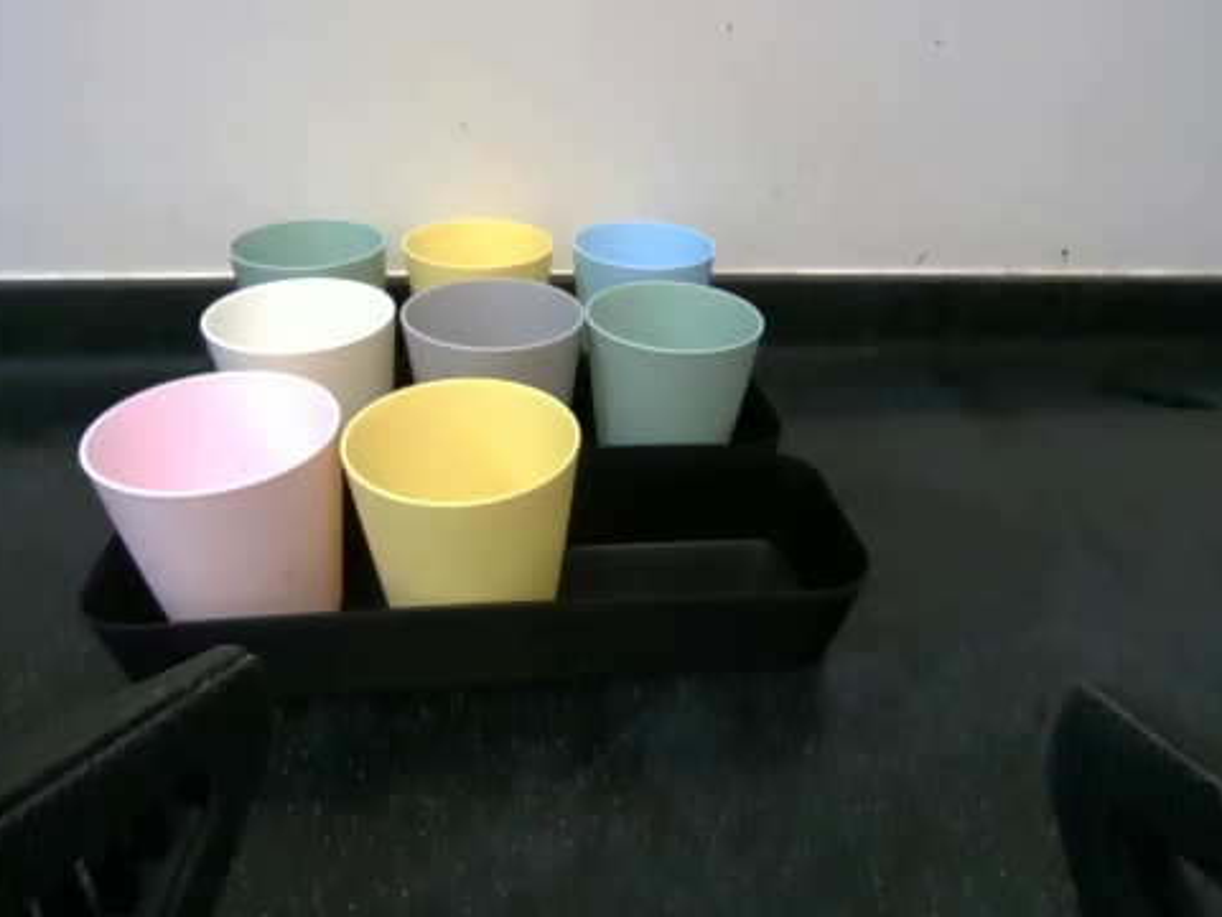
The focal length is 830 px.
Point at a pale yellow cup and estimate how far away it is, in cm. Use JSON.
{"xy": [462, 444], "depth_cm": 29.5}
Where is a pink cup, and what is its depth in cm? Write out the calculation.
Location: (212, 454)
Endpoints: (210, 375), (210, 617)
Size in the image = 617 - 375 = 242 px
True size ~ 8.1 cm
Depth = focal length * true size / size in the image = 830 * 8.1 / 242 = 27.8 cm
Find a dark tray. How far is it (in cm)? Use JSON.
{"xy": [716, 551], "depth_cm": 34.9}
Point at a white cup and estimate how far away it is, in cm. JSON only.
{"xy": [309, 327], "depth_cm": 35.7}
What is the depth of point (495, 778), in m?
0.256
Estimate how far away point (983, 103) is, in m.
0.469
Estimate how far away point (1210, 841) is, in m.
0.064
